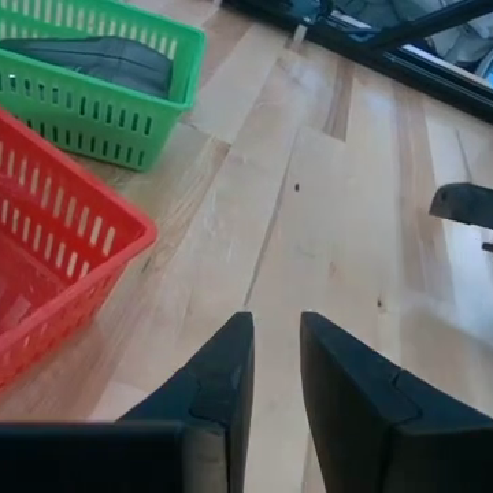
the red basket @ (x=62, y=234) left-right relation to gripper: left
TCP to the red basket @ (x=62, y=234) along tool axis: 3.3 inches
